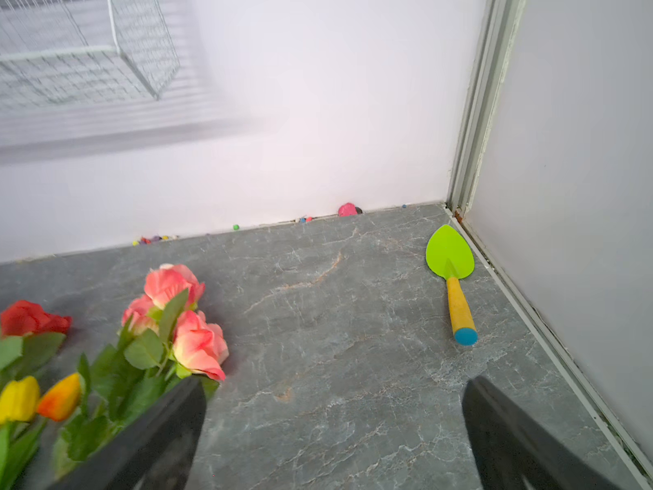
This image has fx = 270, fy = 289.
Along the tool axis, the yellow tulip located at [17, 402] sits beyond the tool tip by 12 centimeters.
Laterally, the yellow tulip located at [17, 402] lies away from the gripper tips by 34 centimeters to the left.
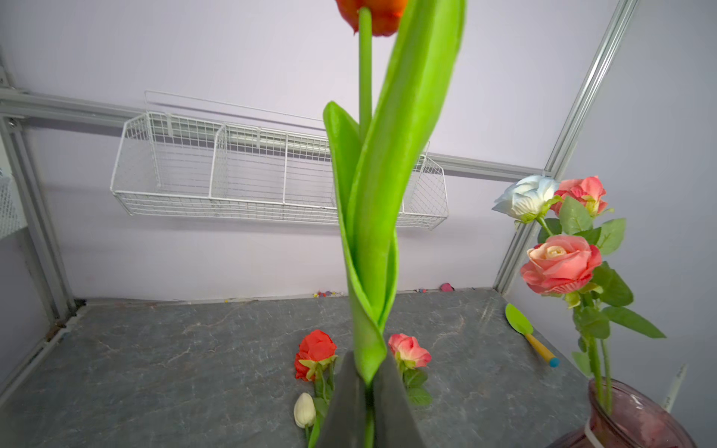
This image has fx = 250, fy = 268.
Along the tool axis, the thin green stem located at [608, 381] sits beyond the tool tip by 13 centimeters.
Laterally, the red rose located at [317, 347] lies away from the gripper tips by 8 centimeters to the left.
